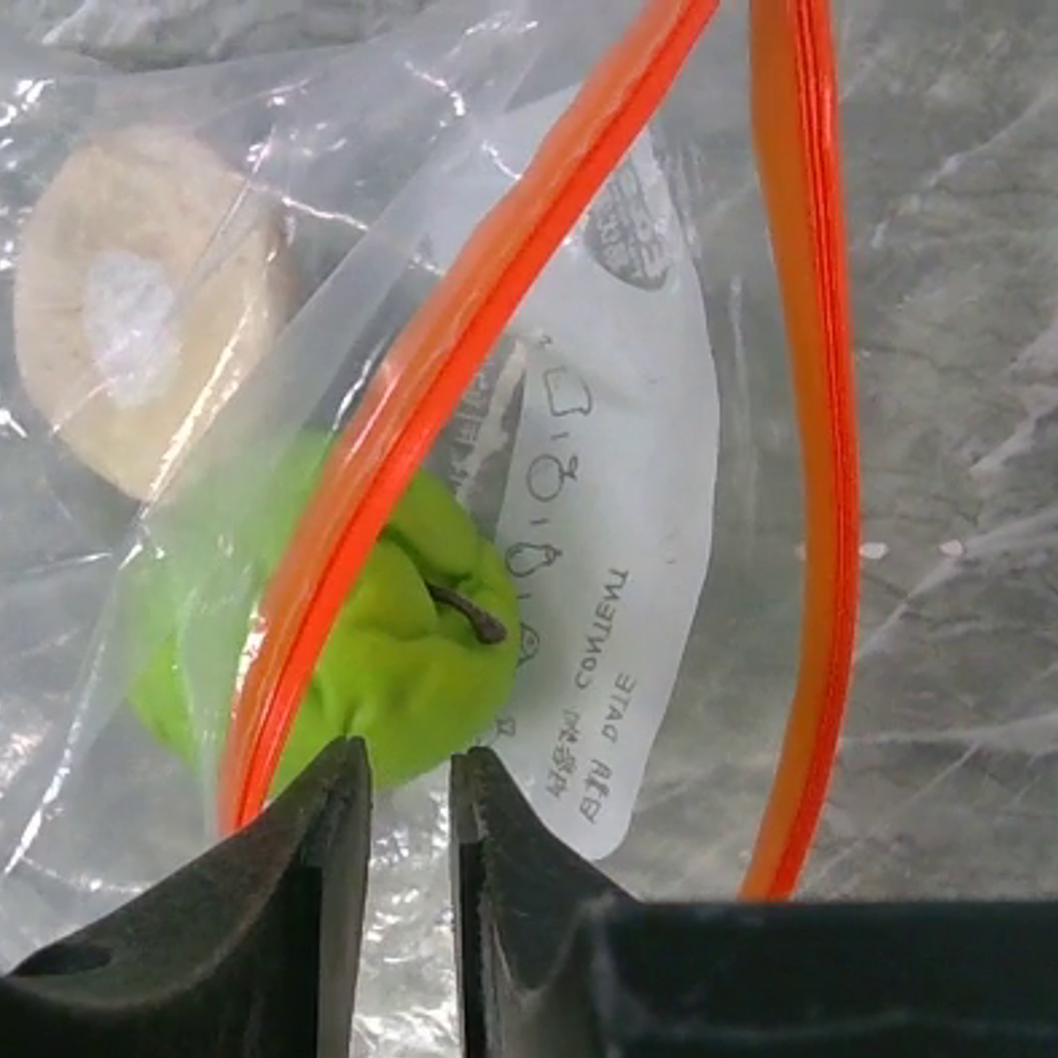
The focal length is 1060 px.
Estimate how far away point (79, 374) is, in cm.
22.2
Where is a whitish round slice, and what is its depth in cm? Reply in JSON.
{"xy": [151, 302], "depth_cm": 21.4}
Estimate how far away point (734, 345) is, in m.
0.20
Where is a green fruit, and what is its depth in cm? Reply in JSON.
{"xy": [414, 669], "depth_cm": 17.3}
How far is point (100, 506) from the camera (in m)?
0.26
